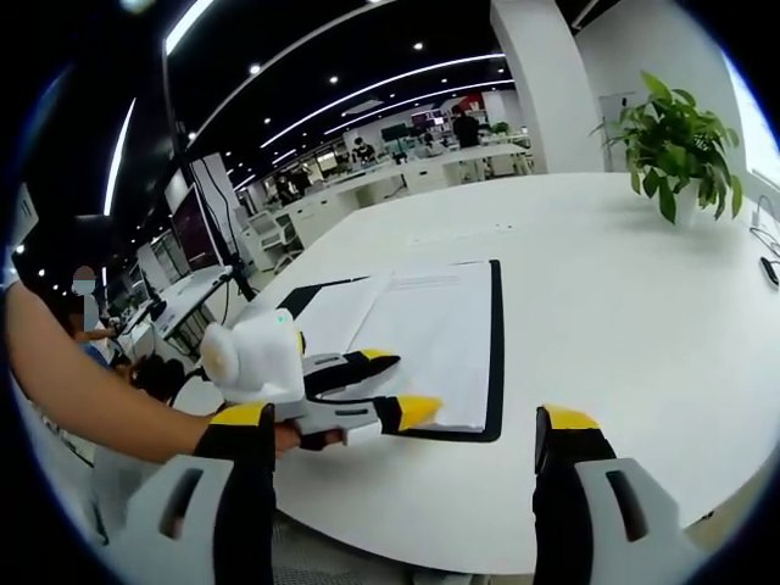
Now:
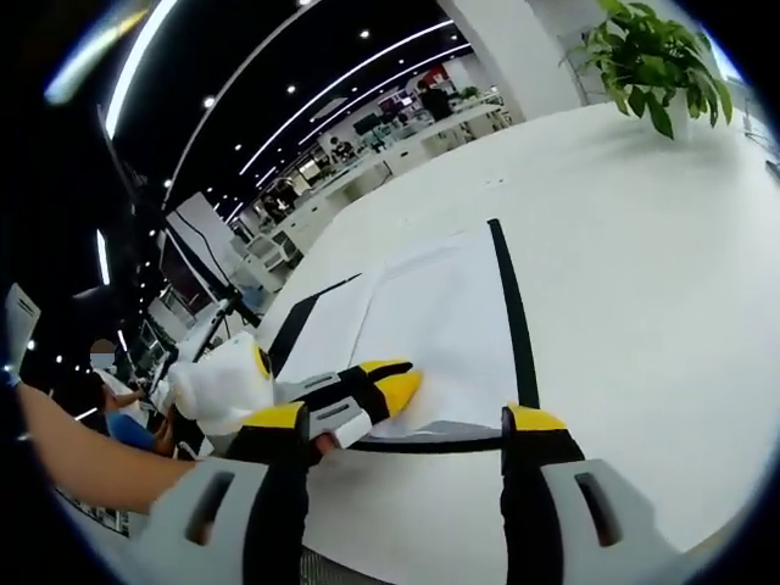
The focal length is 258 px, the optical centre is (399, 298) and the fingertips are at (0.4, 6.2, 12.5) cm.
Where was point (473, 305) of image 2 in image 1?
[464, 329]
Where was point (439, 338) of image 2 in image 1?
[431, 349]
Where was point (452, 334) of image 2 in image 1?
[442, 349]
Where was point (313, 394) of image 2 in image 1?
[321, 368]
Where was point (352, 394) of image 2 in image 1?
[357, 381]
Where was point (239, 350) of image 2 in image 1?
[284, 328]
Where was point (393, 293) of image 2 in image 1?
[395, 302]
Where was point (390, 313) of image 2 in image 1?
[390, 319]
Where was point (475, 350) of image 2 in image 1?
[459, 365]
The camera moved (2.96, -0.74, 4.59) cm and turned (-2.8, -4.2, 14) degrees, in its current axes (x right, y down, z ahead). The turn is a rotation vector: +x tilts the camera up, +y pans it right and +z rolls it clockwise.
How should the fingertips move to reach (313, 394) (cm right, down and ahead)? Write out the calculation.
Match in image 1: (321, 368)
Lens distortion: small
With the camera's turn undone = (321, 368) rotated by (2.8, 4.2, -14) degrees = (359, 368)
Disparity in x = 359 - 313 = 46 px
Pixels from centre = 359 - 399 = -40 px
Depth = (focal length × move right - pixels from centre × move ahead) / disparity = (258 × 2.96 - (-40) × 4.59) / 46 = (763.68 - (-183.6)) / 46 = 947.28 / 46 = 20.6 cm
Right of the camera ≈ -7.5 cm
Down from the camera ≈ 8.3 cm
Offset = (right, down, depth) - fingertips = (-7.5, 8.3, 20.6) - (0.4, 6.2, 12.5) = (-7.9, 2.1, 8.1) cm
Is that point where the fingertips would close? no
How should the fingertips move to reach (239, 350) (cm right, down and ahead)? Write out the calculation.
Match in image 1: (284, 328)
Lens distortion: too large to triangulate
Depth ≈ 14.5 cm
Right of the camera ≈ -10.6 cm
Down from the camera ≈ 3.4 cm
Offset = (right, down, depth) - fingertips = (-10.6, 3.4, 14.5) - (0.4, 6.2, 12.5) = (-11.0, -2.8, 2.0) cm
Is that point where the fingertips would close? no
